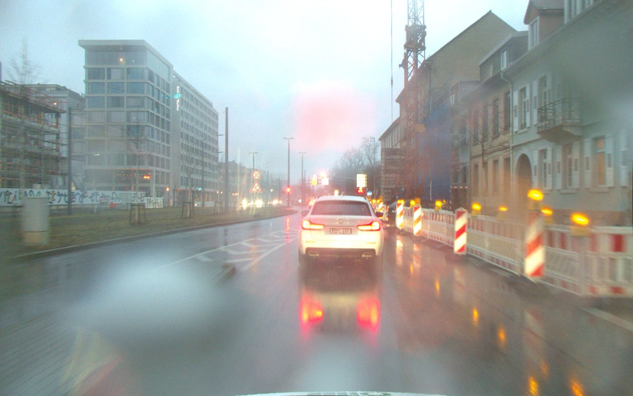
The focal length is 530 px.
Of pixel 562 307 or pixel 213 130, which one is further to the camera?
pixel 213 130

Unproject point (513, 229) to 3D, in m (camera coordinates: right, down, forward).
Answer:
(3.77, 0.65, 10.49)

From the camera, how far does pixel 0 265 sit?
35.1ft

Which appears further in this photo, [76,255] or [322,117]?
[76,255]

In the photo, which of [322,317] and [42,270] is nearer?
[322,317]

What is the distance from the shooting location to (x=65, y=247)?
13558 millimetres

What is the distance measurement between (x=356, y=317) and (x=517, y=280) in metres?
3.08

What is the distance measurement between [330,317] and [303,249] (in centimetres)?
134

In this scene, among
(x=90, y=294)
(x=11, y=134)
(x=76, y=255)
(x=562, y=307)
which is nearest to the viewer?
(x=90, y=294)

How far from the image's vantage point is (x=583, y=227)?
8.10 metres

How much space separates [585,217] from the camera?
792 cm

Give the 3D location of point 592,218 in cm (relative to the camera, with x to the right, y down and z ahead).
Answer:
(411, 34, 807)

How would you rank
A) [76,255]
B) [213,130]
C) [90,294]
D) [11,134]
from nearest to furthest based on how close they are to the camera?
[90,294] → [76,255] → [11,134] → [213,130]

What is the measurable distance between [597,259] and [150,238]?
1348cm

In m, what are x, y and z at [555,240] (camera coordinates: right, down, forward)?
(3.54, 0.65, 8.06)

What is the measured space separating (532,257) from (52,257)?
33.8ft

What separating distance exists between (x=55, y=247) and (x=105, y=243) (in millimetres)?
1622

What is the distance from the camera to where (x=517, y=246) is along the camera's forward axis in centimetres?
877

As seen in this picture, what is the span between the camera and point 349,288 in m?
10.3

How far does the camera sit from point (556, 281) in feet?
27.5

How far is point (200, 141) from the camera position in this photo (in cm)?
3312

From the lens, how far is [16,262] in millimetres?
11142

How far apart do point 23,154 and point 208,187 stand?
17.0 metres
